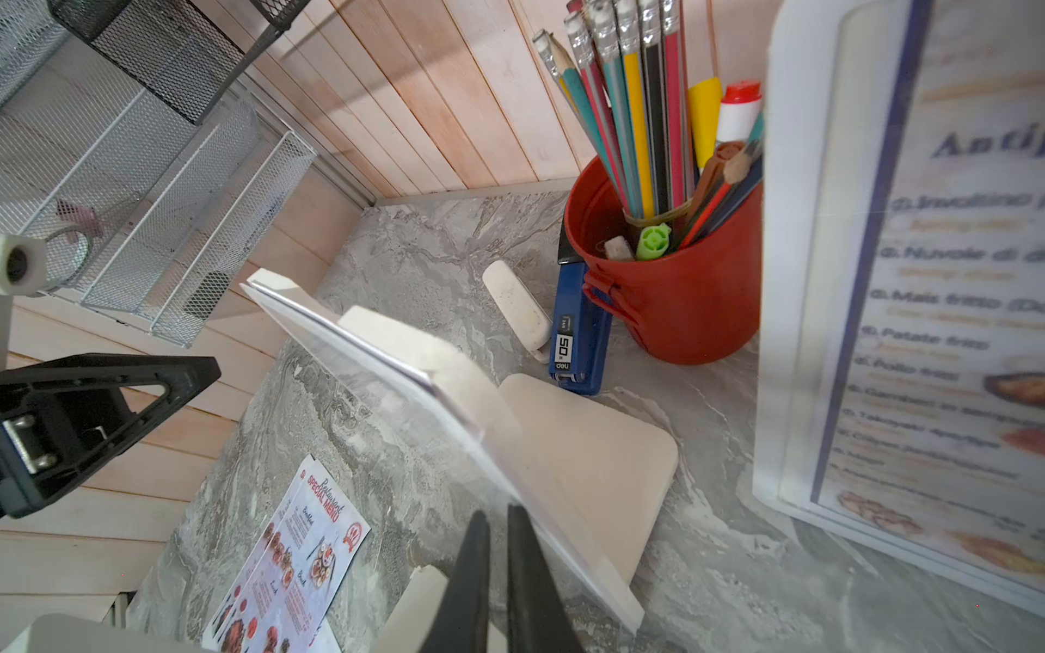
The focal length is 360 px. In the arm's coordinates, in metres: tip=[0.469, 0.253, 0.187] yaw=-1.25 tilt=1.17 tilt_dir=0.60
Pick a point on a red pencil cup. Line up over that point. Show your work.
Red pencil cup: at (683, 297)
Where the gripper would land: (665, 572)
Error right in the picture: about 0.055 m
Error up in the picture: about 0.109 m
Picture right, in the arm's axes = (cos(yaw), sin(yaw)) = (cos(-1.25), sin(-1.25)) = (0.315, -0.949)
Picture up, in the arm's axes = (-sin(yaw), cos(yaw)) = (0.949, 0.315)
Move = error right * picture right + error up * picture up = 0.055 * (0.315, -0.949) + 0.109 * (0.949, 0.315) = (0.121, -0.018) m
New position = tip + move = (0.469, 0.253) + (0.121, -0.018) = (0.590, 0.235) m
Length of the move = sqrt(0.121^2 + (-0.018)^2) = 0.122 m
Lined up before moving (within 0.02 m)? 0.122 >= 0.02, so no
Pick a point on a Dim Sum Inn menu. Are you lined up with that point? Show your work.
Dim Sum Inn menu: at (270, 613)
Where the gripper would land: (665, 572)
Error right in the picture: about -0.397 m
Error up in the picture: about -0.024 m
Picture right, in the arm's axes = (cos(yaw), sin(yaw)) = (cos(-1.25), sin(-1.25)) = (0.315, -0.949)
Picture up, in the arm's axes = (-sin(yaw), cos(yaw)) = (0.949, 0.315)
Move = error right * picture right + error up * picture up = -0.397 * (0.315, -0.949) + (-0.024) * (0.949, 0.315) = (-0.148, 0.369) m
New position = tip + move = (0.469, 0.253) + (-0.148, 0.369) = (0.321, 0.622) m
Length of the move = sqrt((-0.148)^2 + 0.369^2) = 0.398 m
Lined up (within 0.02 m)? 0.398 >= 0.02, so no
